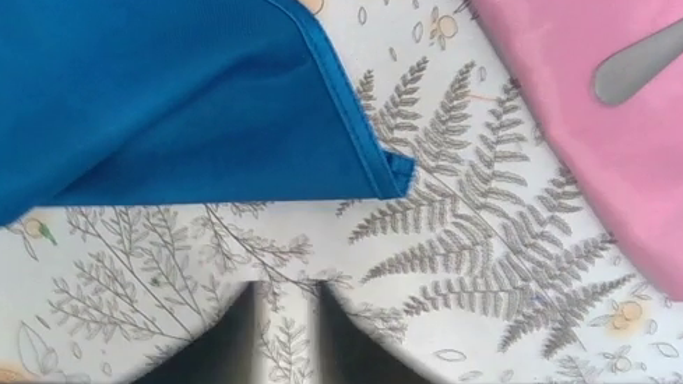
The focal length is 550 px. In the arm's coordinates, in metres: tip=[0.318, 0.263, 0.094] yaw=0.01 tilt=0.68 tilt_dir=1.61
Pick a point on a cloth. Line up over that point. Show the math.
Cloth: at (31, 66)
Going straight down, the gripper lands at: (294, 233)
Offset right in the picture: about -0.087 m
Offset up in the picture: about 0.064 m
Picture right, in the arm's axes = (cos(yaw), sin(yaw)) = (cos(0.01), sin(0.01)) = (1.000, 0.010)
Picture up, in the arm's axes = (-sin(yaw), cos(yaw)) = (-0.010, 1.000)
Move = offset right * picture right + offset up * picture up = -0.087 * (1.000, 0.010) + 0.064 * (-0.010, 1.000) = (-0.088, 0.063) m
New position = tip + move = (0.318, 0.263) + (-0.088, 0.063) = (0.230, 0.326) m
Distance to move = sqrt((-0.088)^2 + 0.063^2) = 0.108 m
Lined up to begin with (within 0.02 m)? 0.108 >= 0.02, so no
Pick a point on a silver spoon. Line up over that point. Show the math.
Silver spoon: at (633, 66)
Going straight down, the gripper lands at: (294, 233)
Offset right in the picture: about 0.126 m
Offset up in the picture: about 0.065 m
Picture right, in the arm's axes = (cos(yaw), sin(yaw)) = (cos(0.01), sin(0.01)) = (1.000, 0.010)
Picture up, in the arm's axes = (-sin(yaw), cos(yaw)) = (-0.010, 1.000)
Move = offset right * picture right + offset up * picture up = 0.126 * (1.000, 0.010) + 0.065 * (-0.010, 1.000) = (0.125, 0.066) m
New position = tip + move = (0.318, 0.263) + (0.125, 0.066) = (0.443, 0.329) m
Distance to move = sqrt(0.125^2 + 0.066^2) = 0.141 m
Lined up to begin with (within 0.02 m)? 0.141 >= 0.02, so no
